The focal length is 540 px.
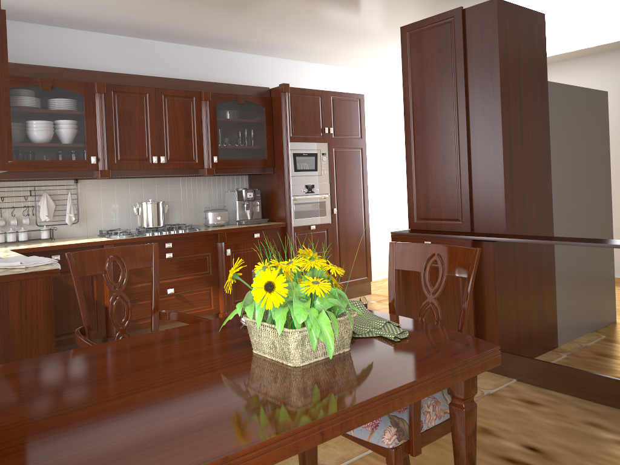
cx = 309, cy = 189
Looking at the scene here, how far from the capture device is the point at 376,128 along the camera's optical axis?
6324 mm

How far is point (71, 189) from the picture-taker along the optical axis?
4.15 m

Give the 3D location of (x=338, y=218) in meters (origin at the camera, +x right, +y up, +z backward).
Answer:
(0.28, -0.28, -5.15)

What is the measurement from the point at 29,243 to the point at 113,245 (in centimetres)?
58

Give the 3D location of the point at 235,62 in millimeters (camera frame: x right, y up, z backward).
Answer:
(-712, 1219, -5138)

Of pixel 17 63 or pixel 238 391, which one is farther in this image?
pixel 17 63

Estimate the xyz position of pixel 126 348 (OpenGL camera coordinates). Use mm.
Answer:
(-452, -392, -1320)

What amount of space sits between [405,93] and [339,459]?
2.37 metres

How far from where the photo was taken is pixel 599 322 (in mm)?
3905

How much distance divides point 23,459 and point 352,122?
4.70 meters

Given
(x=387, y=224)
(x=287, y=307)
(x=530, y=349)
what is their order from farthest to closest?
(x=387, y=224) > (x=530, y=349) > (x=287, y=307)

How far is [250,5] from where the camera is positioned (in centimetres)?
385

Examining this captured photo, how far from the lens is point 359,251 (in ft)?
17.4

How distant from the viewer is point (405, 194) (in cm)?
662

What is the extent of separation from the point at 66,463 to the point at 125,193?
3882 millimetres

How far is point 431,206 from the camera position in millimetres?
3547

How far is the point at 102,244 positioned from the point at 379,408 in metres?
3.16

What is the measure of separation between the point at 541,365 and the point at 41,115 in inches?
137

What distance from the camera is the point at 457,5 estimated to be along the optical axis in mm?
4047

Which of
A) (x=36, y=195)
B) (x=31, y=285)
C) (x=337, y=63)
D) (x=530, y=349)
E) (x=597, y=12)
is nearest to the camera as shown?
(x=31, y=285)

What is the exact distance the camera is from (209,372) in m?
1.12

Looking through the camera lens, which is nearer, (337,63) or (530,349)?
(530,349)

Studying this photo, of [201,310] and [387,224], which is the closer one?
[201,310]
